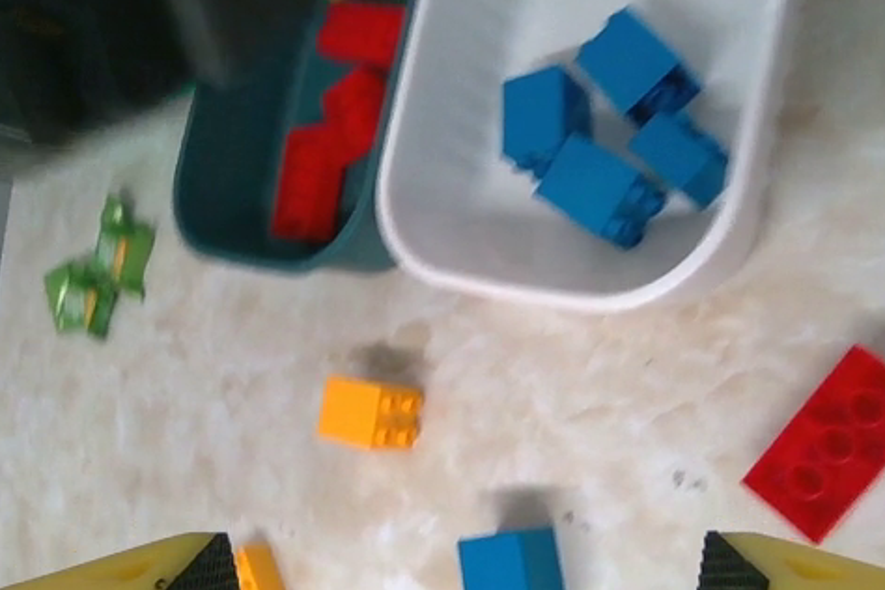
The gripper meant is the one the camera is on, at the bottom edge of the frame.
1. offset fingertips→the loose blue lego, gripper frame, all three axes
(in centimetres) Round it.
right by 2cm, down by 16cm, forward by 15cm
